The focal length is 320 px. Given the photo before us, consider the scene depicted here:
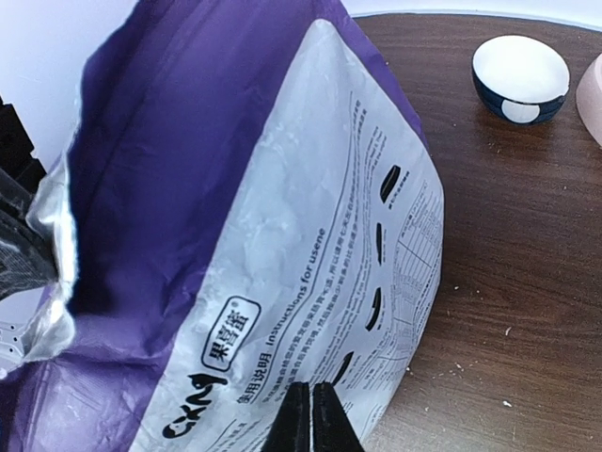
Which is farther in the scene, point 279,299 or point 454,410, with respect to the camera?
point 454,410

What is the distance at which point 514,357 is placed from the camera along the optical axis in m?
0.231

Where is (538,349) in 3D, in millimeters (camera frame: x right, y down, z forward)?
(213, 115, 222)

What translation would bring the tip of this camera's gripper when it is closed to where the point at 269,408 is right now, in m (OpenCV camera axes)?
(-0.014, 0.008, 0.004)

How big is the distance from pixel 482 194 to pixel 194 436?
1.067 ft

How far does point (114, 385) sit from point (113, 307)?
0.025 meters

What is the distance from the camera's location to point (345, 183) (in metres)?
0.107

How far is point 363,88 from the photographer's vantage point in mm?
117

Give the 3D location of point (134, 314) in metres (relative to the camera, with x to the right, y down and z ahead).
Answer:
(-0.039, 0.021, 0.064)

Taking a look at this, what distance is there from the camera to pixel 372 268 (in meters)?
0.131

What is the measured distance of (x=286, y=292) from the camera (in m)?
0.091

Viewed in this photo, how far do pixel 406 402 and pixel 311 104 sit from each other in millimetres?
281

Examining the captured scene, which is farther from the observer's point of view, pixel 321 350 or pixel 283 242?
pixel 321 350

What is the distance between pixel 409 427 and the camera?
249 millimetres

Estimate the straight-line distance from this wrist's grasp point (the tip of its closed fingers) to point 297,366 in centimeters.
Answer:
1.2

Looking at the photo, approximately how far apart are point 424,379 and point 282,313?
23.9cm

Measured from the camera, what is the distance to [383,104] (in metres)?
0.129

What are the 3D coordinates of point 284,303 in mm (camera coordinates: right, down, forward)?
(-6, 23, 92)

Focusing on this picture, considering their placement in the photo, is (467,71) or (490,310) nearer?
(490,310)

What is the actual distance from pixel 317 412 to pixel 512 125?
1.216ft

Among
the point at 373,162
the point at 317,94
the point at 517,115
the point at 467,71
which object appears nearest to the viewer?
the point at 317,94

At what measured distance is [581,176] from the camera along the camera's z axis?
0.250 m

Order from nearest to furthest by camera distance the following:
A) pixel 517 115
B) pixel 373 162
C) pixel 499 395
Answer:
pixel 373 162 < pixel 499 395 < pixel 517 115

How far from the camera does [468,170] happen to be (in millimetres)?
314

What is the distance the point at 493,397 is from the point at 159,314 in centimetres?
29.2

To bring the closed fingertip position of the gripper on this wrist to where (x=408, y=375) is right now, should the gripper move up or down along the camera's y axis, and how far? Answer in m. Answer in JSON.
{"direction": "down", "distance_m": 0.089}

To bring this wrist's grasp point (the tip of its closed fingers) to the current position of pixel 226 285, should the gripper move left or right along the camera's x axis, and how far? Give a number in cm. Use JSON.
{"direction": "left", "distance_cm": 2.2}
